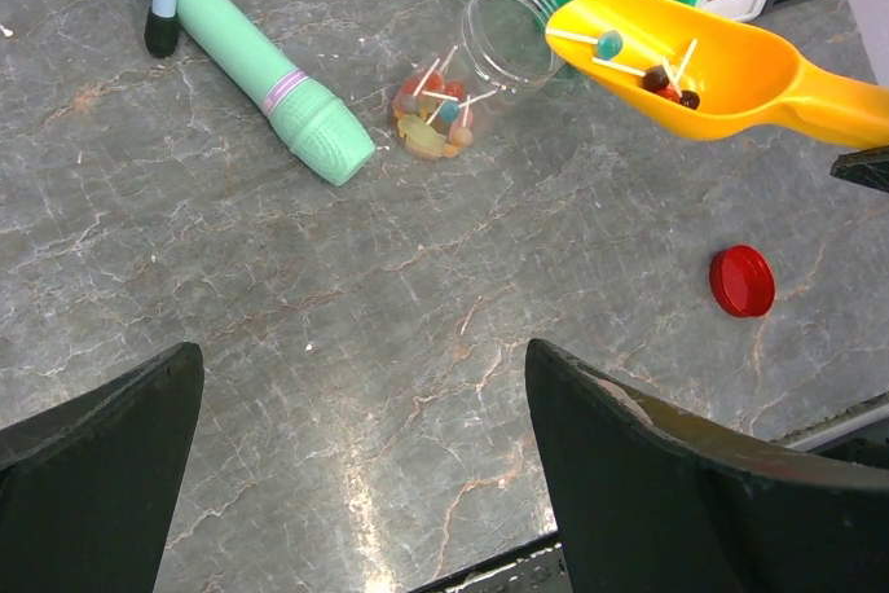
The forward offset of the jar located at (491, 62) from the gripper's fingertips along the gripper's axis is 202mm.
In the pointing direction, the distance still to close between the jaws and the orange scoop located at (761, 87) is 162mm.
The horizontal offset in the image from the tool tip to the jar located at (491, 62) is 70mm to the right.
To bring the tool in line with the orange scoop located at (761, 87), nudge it right.
